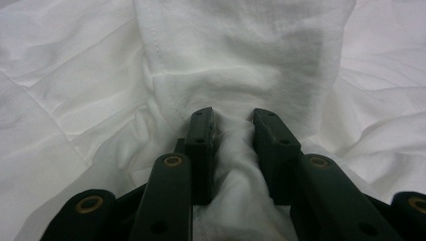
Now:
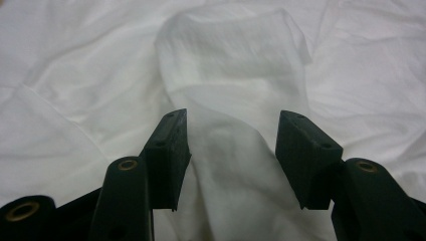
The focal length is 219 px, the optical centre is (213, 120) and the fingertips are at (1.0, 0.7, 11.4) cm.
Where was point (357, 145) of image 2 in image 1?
[396, 124]
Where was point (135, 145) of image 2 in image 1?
[103, 117]
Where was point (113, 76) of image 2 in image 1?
[78, 30]
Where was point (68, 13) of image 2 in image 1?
out of view
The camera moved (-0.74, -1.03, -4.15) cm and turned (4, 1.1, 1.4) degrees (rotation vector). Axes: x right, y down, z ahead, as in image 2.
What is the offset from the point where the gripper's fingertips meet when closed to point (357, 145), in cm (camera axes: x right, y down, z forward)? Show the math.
Same point in image 1: (396, 124)
Lens distortion: small
With the camera's turn undone = (396, 124) rotated by (-4, -1.1, -1.4) degrees = (390, 135)
Disparity in x = 390 - 357 = 33 px
Pixels from centre = 390 - 213 = 177 px
Depth = (focal length * move right - pixels from centre * move ahead) / disparity = (219 * (-0.74) - 177 * (-4.15)) / 33 = (-162.06 - (-734.55)) / 33 = 572.49 / 33 = 17.3 cm
Right of the camera ≈ 11.5 cm
Down from the camera ≈ 2.0 cm
Offset = (right, down, depth) - fingertips = (11.5, 2.0, 17.3) - (1.0, 0.7, 11.4) = (10.5, 1.3, 5.9) cm
If I closed now, would that point be between the fingertips? no
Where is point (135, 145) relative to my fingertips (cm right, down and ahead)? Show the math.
Same point in image 1: (103, 117)
Lens distortion: small
With the camera's turn undone = (103, 117) rotated by (-4, -1.1, -1.4) degrees = (98, 135)
Disparity in x = 98 - 135 = -37 px
Pixels from centre = 98 - 213 = -115 px
Depth = (focal length * move right - pixels from centre * move ahead) / disparity = (219 * (-0.74) - (-115) * (-4.15)) / (-37) = (-162.06 - 477.25) / (-37) = -639.31 / (-37) = 17.3 cm
Right of the camera = (x - centre x) * depth / focal length = (135 - 213) * 17.3 / 219 = -6.2 cm
Down from the camera = (y - centre y) * depth / focal length = (145 - 120) * 17.3 / 219 = 2.0 cm
Offset = (right, down, depth) - fingertips = (-6.2, 2.0, 17.3) - (1.0, 0.7, 11.4) = (-7.2, 1.3, 5.9) cm
If I closed now, would that point be between the fingertips? no
